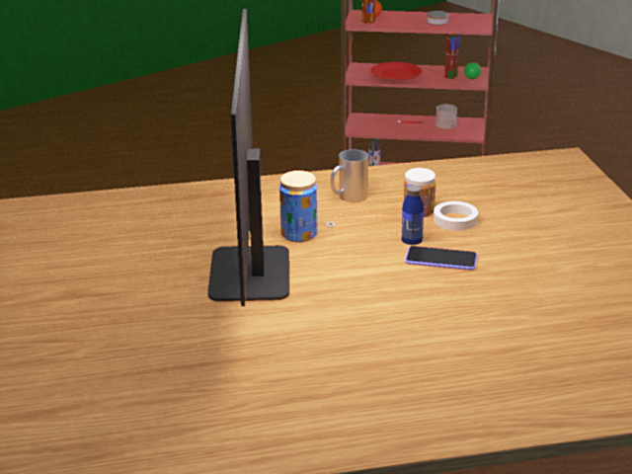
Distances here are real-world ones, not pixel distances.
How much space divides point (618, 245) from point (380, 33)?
409.4 cm

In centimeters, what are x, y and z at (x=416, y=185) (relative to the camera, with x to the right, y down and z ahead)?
(23.2, -12.0, 243.8)

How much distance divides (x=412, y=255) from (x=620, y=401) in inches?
23.94

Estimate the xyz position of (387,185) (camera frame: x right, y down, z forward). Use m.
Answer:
(0.179, -0.130, 2.635)

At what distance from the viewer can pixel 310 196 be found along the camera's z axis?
7.643ft

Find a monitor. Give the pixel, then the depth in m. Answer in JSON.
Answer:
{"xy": [249, 211], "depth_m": 2.156}

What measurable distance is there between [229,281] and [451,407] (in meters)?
0.59

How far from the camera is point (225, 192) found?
2.61m

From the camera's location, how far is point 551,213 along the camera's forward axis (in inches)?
98.01

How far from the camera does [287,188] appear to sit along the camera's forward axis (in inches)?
91.34

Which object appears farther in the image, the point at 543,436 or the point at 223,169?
the point at 223,169

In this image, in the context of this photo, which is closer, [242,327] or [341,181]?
[242,327]

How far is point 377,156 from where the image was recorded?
177.91 inches

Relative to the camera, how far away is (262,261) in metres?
2.21

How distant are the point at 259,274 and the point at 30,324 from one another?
47.7cm

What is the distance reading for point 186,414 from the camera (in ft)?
6.04

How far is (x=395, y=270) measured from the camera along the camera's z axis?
89.27 inches

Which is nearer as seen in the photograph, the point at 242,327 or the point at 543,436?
the point at 543,436
